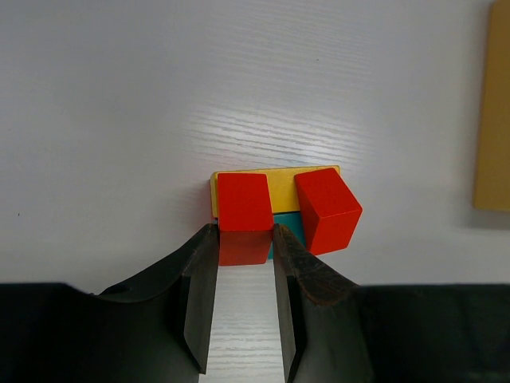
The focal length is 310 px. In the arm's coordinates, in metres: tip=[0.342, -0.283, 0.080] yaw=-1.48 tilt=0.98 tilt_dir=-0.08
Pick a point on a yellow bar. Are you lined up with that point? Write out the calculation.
Yellow bar: pixel (279, 183)
Going straight down, the gripper lands at: (244, 230)
Error right in the picture ≈ 0.024 m
Error up in the picture ≈ 0.024 m
Picture right, in the arm's axes = (cos(yaw), sin(yaw)) = (cos(-1.48), sin(-1.48)) = (0.091, -0.996)
Picture up, in the arm's axes = (-sin(yaw), cos(yaw)) = (0.996, 0.091)
Move = error right · picture right + error up · picture up = 0.024 · (0.091, -0.996) + 0.024 · (0.996, 0.091) = (0.026, -0.022) m
Target = tip + move = (0.342, -0.283) + (0.026, -0.022) = (0.368, -0.305) m
Distance to move = √(0.026² + (-0.022)²) = 0.034 m
Lined up (within 0.02 m)? 0.034 ≥ 0.02, so no
